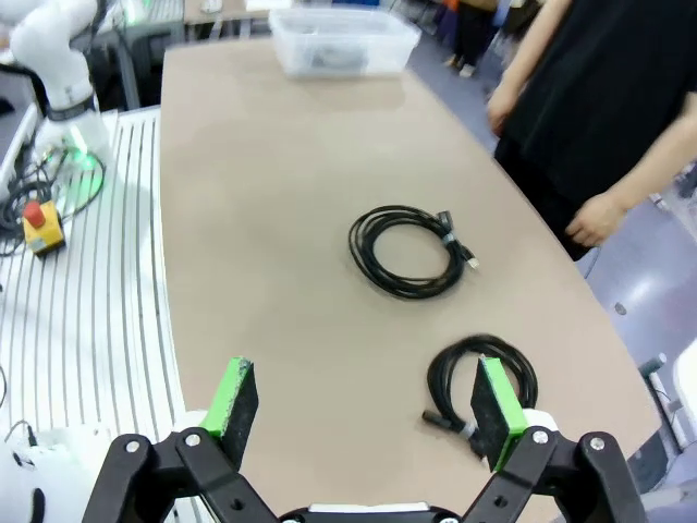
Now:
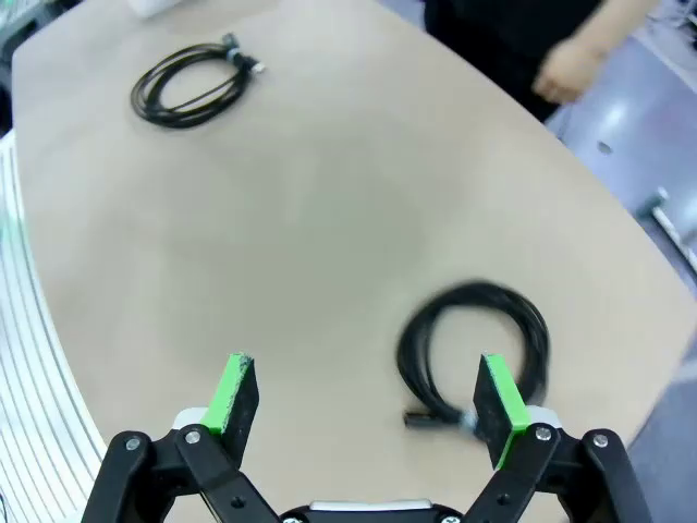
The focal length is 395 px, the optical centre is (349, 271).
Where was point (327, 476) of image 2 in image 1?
[352, 443]
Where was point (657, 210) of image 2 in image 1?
[653, 375]
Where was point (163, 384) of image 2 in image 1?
[244, 339]
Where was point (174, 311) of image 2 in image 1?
[270, 292]
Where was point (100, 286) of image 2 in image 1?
[211, 255]
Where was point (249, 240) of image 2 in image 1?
[340, 265]
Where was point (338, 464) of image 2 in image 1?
[363, 436]
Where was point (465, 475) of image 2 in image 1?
[455, 474]
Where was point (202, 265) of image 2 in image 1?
[300, 269]
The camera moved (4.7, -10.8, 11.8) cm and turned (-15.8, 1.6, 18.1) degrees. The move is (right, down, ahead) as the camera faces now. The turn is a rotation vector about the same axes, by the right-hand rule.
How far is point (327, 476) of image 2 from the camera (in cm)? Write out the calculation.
In image 1: (352, 443)
Lens distortion: too large to triangulate
Depth ≈ 29.3 cm
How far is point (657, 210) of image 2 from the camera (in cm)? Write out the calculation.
In image 1: (653, 375)
Lens distortion: too large to triangulate
Depth ≈ 139.2 cm
